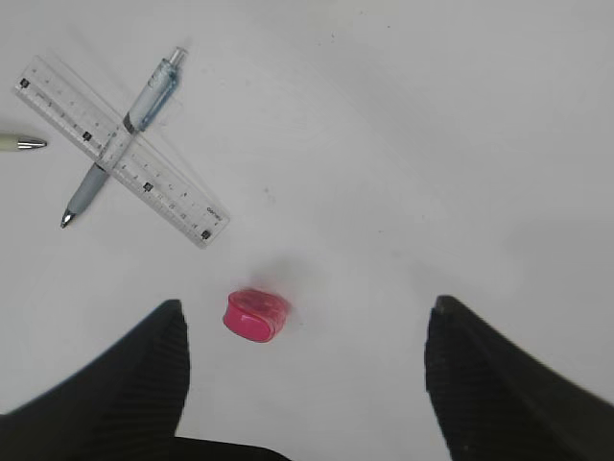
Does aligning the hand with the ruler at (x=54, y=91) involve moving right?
No

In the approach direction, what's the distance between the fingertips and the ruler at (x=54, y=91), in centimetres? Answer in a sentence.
Measured along the approach axis, the fingertips are short of the ruler at (x=54, y=91) by 21.7 cm.

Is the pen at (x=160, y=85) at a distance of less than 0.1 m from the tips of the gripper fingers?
No

